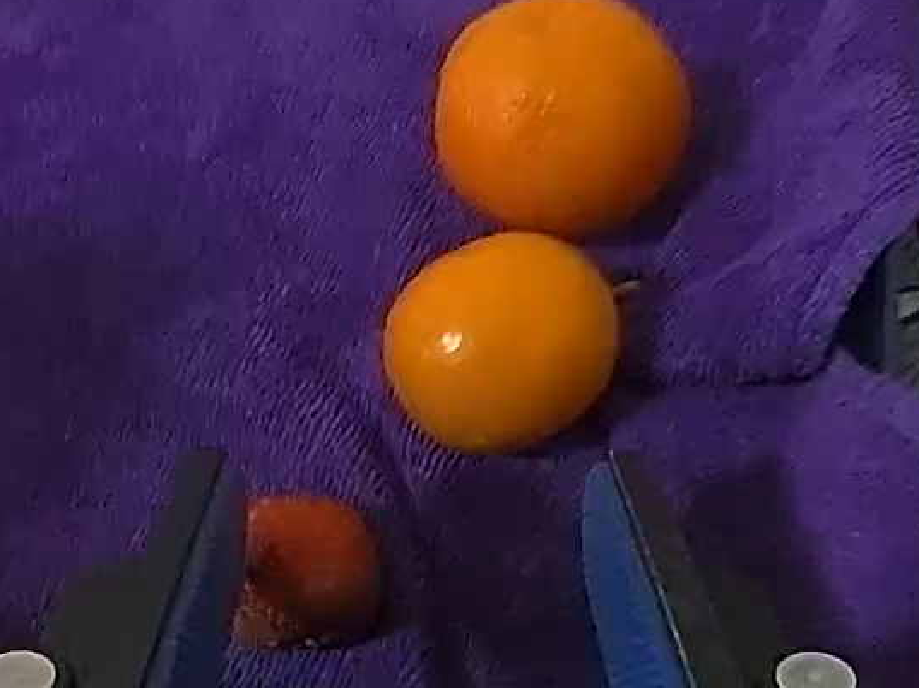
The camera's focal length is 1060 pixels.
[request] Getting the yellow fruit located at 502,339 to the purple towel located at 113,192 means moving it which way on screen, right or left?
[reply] Left.
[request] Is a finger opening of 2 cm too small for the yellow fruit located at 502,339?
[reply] Yes.
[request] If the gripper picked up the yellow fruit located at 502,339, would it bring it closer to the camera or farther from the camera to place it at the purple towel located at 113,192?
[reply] Farther.
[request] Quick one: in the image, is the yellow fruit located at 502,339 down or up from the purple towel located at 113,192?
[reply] Down.
